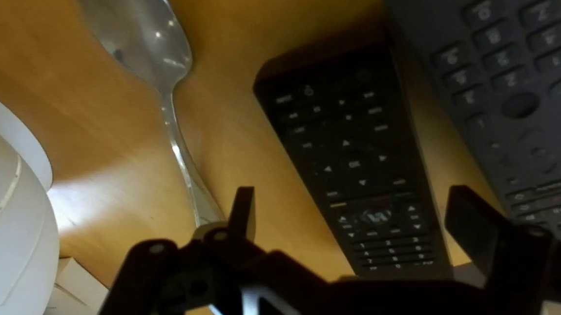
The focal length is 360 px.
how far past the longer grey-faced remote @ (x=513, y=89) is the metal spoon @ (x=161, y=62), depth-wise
3.7 cm
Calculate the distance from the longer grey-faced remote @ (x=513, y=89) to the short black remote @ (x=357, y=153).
6.2 cm
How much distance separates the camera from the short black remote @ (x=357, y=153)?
15.5 cm
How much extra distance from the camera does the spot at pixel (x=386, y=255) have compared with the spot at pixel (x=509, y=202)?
3.6 cm
